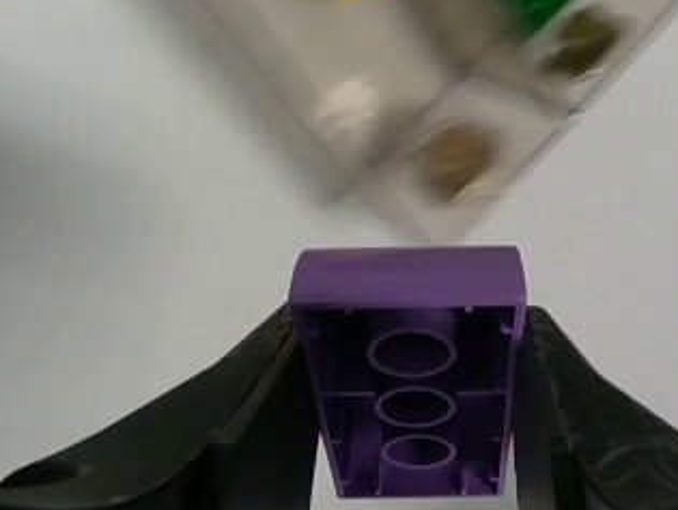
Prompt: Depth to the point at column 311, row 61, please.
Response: 32.8 cm

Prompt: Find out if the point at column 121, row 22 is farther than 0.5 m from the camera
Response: No

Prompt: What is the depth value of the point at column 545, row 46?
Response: 35.2 cm

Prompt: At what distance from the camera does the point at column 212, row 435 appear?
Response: 9.0 cm

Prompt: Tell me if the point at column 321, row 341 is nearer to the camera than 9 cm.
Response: No

